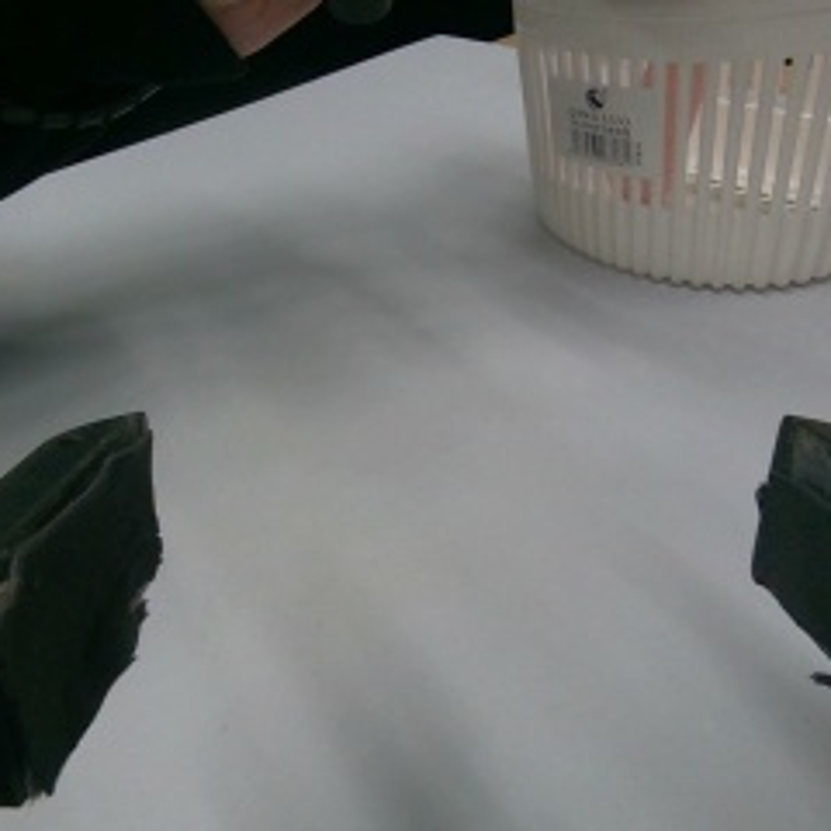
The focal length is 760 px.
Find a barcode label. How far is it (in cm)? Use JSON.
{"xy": [607, 115], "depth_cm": 25.7}
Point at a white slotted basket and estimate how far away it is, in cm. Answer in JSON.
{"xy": [739, 115], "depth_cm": 23.2}
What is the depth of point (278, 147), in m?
0.487
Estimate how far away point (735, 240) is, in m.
0.259
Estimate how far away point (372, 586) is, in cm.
20.1
